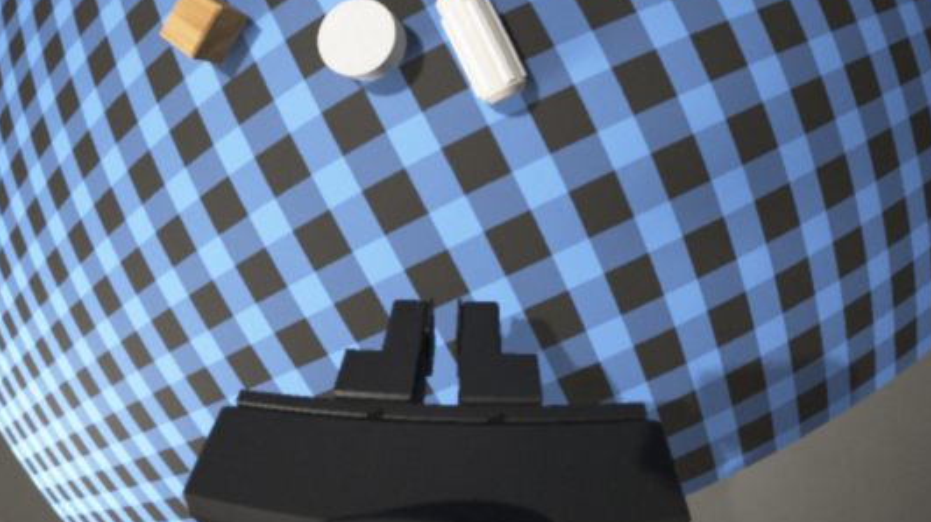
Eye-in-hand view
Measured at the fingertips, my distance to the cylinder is 119 mm.
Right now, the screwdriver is 113 mm from the gripper tips.
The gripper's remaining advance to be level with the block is 56 mm.
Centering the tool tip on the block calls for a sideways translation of 111 mm left.
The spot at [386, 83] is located 108 mm from the end effector's fingertips.
